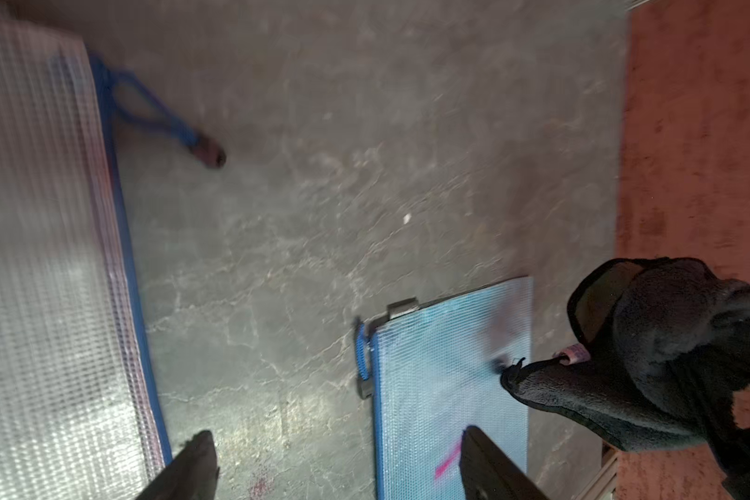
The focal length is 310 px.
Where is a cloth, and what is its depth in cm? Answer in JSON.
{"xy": [656, 313], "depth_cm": 21.8}
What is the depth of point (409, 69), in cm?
24.6
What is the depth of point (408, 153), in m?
0.252
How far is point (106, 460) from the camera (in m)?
0.159
